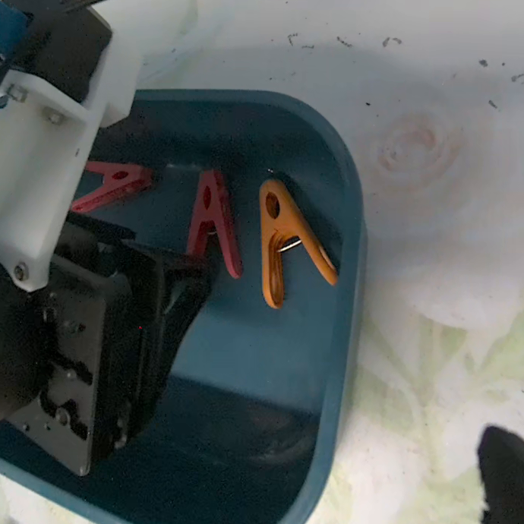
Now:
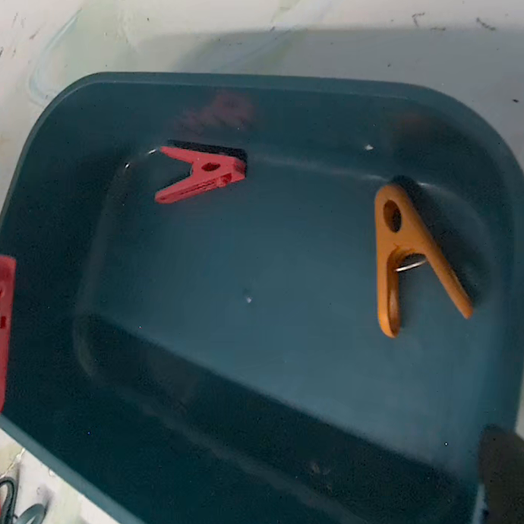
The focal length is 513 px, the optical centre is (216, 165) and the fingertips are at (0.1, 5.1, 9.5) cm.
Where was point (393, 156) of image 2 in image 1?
[271, 155]
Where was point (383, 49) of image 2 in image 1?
[264, 65]
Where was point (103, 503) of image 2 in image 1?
[39, 489]
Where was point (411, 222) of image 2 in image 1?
[287, 210]
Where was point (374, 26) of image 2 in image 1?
[257, 45]
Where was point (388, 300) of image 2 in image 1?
[271, 277]
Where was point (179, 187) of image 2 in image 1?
[92, 196]
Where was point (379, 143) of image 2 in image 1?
[259, 145]
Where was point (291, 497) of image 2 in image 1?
[202, 461]
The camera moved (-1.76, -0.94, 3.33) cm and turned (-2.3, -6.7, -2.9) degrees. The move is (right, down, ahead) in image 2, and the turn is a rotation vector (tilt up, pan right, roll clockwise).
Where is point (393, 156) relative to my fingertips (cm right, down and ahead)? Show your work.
Same point in image 1: (271, 155)
Lens distortion: small
Without the rotation = (271, 155) rotated by (2.3, 6.7, 2.9) degrees = (334, 138)
Parallax in x = 334 - 393 = -59 px
Pixels from centre = 334 - 216 = 118 px
Depth = (focal length * move right - pixels from centre * move ahead) / parallax = (513 * (-1.76) - 118 * 3.33) / (-59) = (-902.88 - 392.94) / (-59) = -1295.82 / (-59) = 22.0 cm
Right of the camera = (x - centre x) * depth / focal length = (393 - 216) * 22.0 / 513 = 7.6 cm
Down from the camera = (y - centre y) * depth / focal length = (156 - 165) * 22.0 / 513 = -0.4 cm
Offset = (right, down, depth) - fingertips = (7.6, -0.4, 22.0) - (0.1, 5.1, 9.5) = (7.5, -5.5, 12.5) cm
Is that point where the fingertips would close? no
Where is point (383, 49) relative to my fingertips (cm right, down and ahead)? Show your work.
Same point in image 1: (264, 65)
Lens distortion: small
Without the rotation = (264, 65) rotated by (2.3, 6.7, 2.9) degrees = (332, 46)
Parallax in x = 332 - 383 = -51 px
Pixels from centre = 332 - 216 = 116 px
Depth = (focal length * move right - pixels from centre * move ahead) / parallax = (513 * (-1.76) - 116 * 3.33) / (-51) = (-902.88 - 386.28) / (-51) = -1289.16 / (-51) = 25.3 cm
Right of the camera ~ 8.2 cm
Down from the camera ~ -5.3 cm
Offset = (right, down, depth) - fingertips = (8.2, -5.3, 25.3) - (0.1, 5.1, 9.5) = (8.1, -10.4, 15.8) cm
Is that point where the fingertips would close? no
